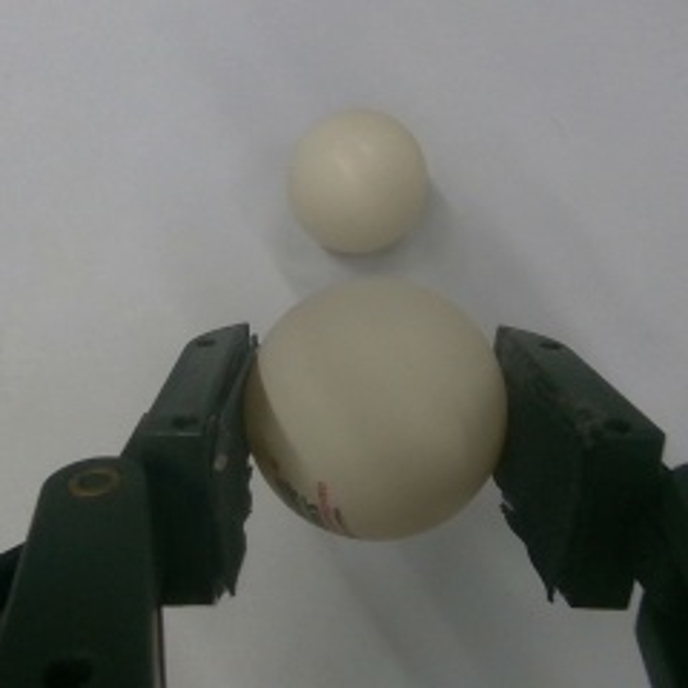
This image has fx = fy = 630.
With two side-by-side cameras at this spot, which would have the bigger pixel offset between views: the free ball at 359,179 or the cream ball at 376,411?
the cream ball

If the camera may only move in a straight line, which of the free ball at 359,179 or the cream ball at 376,411 is the shorter trip to bump?
the cream ball

